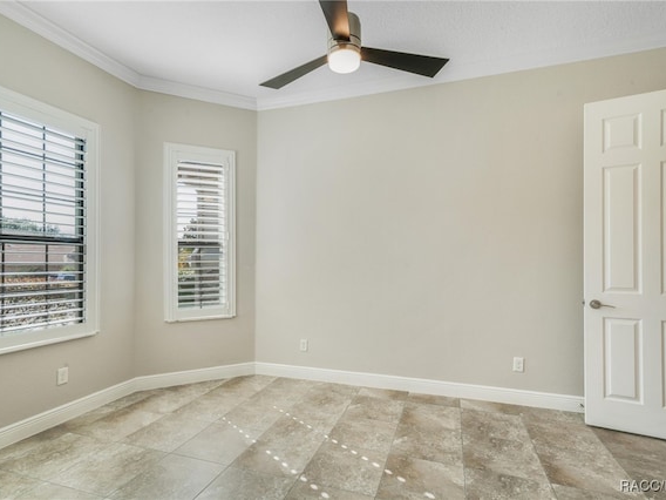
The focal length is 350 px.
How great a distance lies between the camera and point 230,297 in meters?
3.72

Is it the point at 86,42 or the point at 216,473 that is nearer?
the point at 216,473

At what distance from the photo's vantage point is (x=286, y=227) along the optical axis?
375cm

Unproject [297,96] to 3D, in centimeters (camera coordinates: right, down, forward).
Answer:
(-37, -159, 367)

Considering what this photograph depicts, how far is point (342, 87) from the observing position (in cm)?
350

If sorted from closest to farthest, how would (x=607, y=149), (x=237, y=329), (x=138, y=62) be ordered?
(x=607, y=149) < (x=138, y=62) < (x=237, y=329)

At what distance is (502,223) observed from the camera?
3.09 meters

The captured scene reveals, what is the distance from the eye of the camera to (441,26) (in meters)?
2.60

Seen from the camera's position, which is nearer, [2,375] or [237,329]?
[2,375]

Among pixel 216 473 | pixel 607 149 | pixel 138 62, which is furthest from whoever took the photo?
pixel 138 62

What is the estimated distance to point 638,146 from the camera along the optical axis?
255 centimetres

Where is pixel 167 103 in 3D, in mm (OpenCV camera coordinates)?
(-1648, -1450, 3502)

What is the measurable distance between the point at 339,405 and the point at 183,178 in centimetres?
264

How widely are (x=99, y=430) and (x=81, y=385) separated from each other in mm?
502

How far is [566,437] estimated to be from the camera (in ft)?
8.20

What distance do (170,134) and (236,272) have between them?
1.53 metres

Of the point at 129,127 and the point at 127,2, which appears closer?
the point at 127,2

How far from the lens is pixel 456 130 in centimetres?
322

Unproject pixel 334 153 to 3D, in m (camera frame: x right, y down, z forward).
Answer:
(0.02, -0.99, 3.60)

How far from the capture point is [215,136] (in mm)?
3681

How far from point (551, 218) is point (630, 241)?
0.55 meters

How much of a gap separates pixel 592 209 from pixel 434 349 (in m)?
1.71

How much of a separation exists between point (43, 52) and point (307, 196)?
92.5 inches
